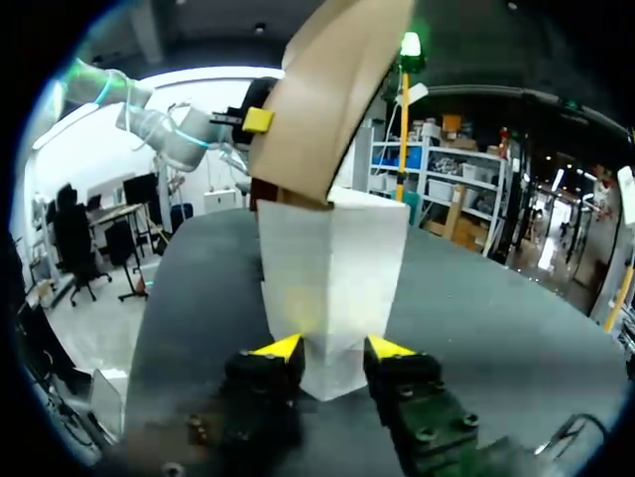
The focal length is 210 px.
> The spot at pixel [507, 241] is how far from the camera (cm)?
Estimated at 194.9 centimetres.
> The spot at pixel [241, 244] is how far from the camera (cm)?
I'd estimate 39.4 centimetres.
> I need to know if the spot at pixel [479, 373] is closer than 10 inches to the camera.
Yes
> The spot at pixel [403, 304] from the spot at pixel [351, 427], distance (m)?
0.171 metres or so.
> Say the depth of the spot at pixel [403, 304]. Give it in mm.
Estimated at 248 millimetres.
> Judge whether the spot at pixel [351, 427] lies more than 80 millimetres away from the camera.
Yes
